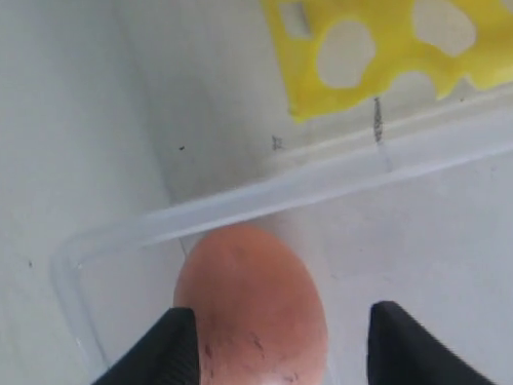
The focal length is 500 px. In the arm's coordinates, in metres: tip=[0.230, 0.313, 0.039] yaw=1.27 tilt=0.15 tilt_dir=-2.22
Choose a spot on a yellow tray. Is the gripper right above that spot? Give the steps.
Yellow tray: pixel (298, 89)
Where the gripper would land: (283, 336)
Error right in the image ≈ -0.002 m
Error up in the image ≈ 0.056 m
Image right, in the arm's axes = (cos(yaw), sin(yaw)) = (cos(1.27), sin(1.27)) = (0.296, 0.955)
Image up, in the arm's axes = (-sin(yaw), cos(yaw)) = (-0.955, 0.296)
Move = error right × image right + error up × image up = -0.002 × (0.296, 0.955) + 0.056 × (-0.955, 0.296) = (-0.054, 0.015) m
Goal = tip + move = (0.230, 0.313) + (-0.054, 0.015) = (0.176, 0.328) m
Distance to move = √((-0.054)² + 0.015²) = 0.056 m
Lined up (within 0.02 m)? 0.056 ≥ 0.02, so no
